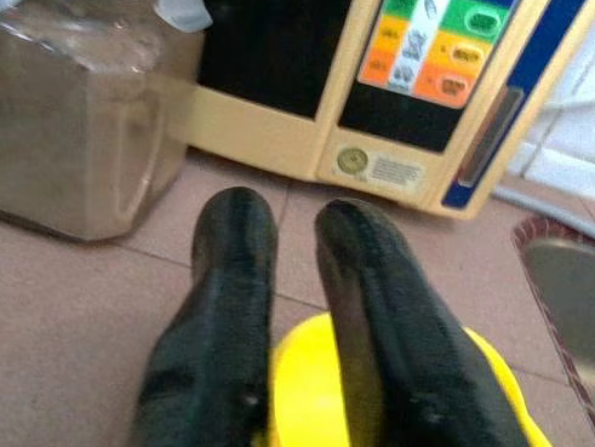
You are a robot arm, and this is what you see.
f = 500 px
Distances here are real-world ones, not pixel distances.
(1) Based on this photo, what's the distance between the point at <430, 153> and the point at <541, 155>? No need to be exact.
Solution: 9 inches.
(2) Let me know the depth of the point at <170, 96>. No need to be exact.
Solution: 9 inches.
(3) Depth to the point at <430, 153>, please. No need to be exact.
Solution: 13 inches.
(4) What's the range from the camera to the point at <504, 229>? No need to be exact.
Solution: 16 inches.
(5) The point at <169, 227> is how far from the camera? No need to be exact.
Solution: 11 inches.
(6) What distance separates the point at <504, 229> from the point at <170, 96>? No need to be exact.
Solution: 12 inches.
